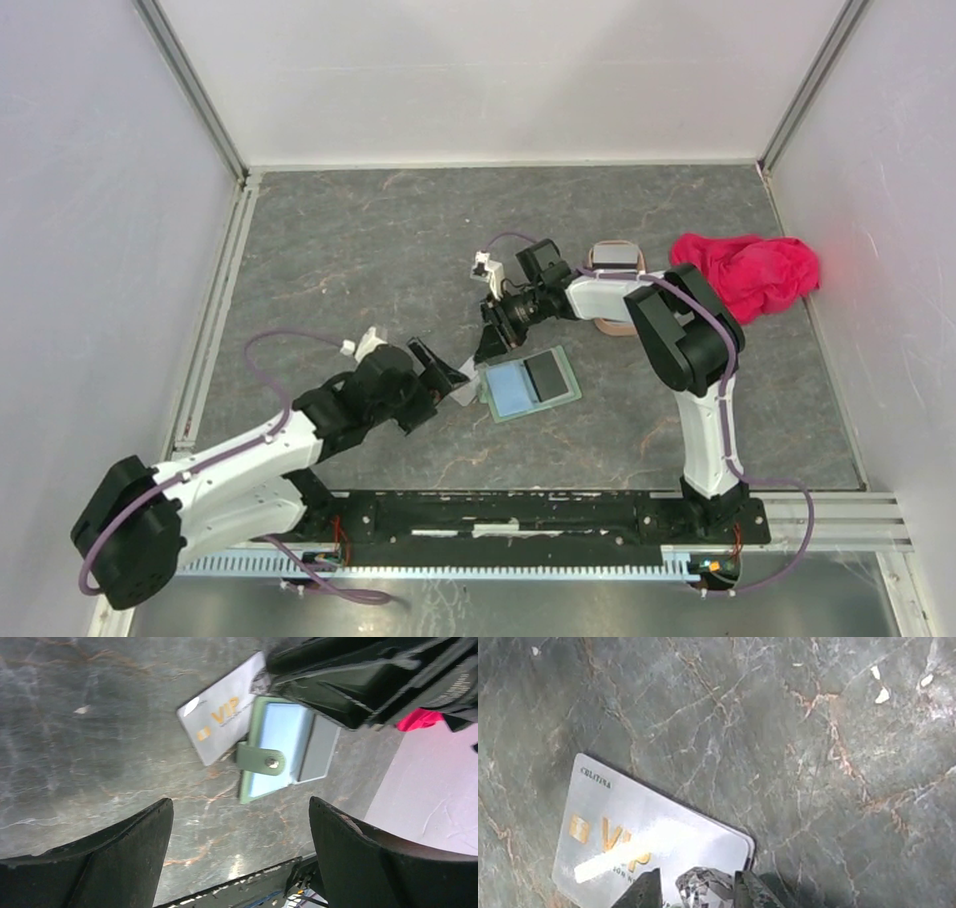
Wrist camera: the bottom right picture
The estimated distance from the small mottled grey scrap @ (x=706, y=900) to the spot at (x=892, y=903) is 0.057 meters.
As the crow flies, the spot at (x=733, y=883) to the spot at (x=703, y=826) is 0.020 meters.
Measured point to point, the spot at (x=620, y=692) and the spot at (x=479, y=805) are 0.111 meters apart.
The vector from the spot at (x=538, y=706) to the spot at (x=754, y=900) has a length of 0.146 meters.
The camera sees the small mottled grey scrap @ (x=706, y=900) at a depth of 0.161 meters.
